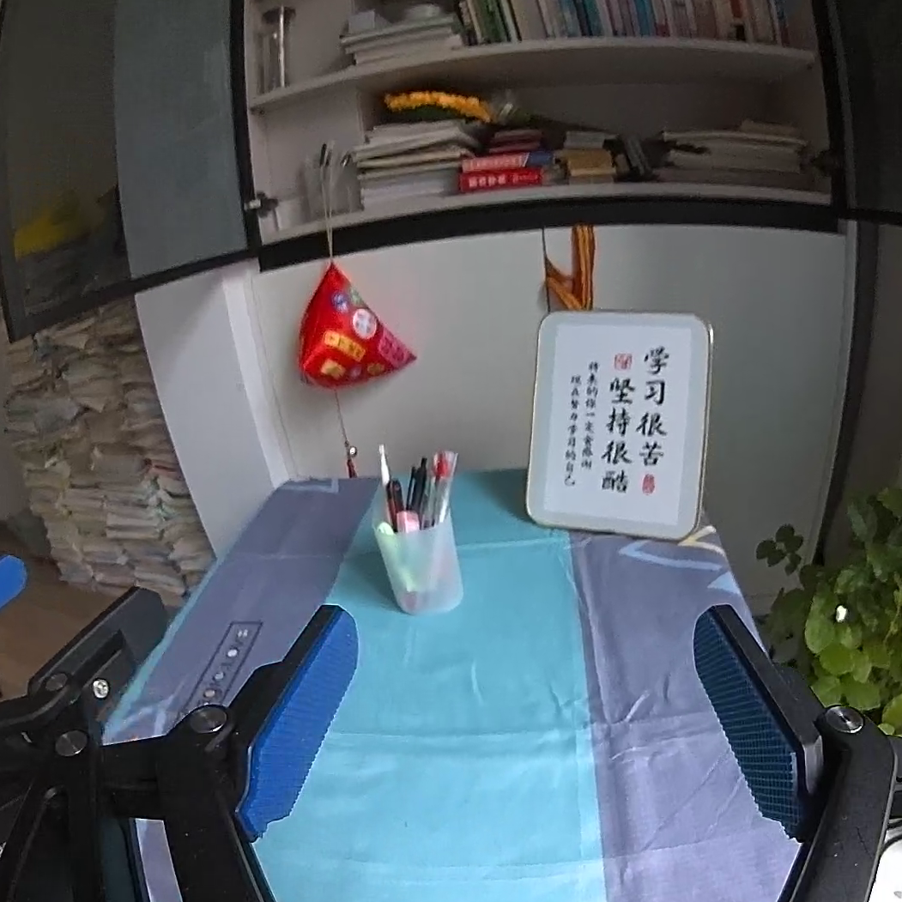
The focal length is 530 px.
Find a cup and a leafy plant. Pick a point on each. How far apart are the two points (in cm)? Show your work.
Cup: at (420, 559), depth ≈ 44.8 cm
Leafy plant: at (897, 632), depth ≈ 51.4 cm
Difference in the image plane ≈ 56.3 cm
Depth difference = 51.4 − 44.8 = 6.6 cm
Total distance = √(difference in the image plane² + depth difference²) = √(56.3² + 6.6²) = 56.7 cm
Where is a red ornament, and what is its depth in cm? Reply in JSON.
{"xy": [348, 346], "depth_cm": 74.4}
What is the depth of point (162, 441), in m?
1.006
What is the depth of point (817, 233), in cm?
72.5
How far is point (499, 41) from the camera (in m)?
0.729
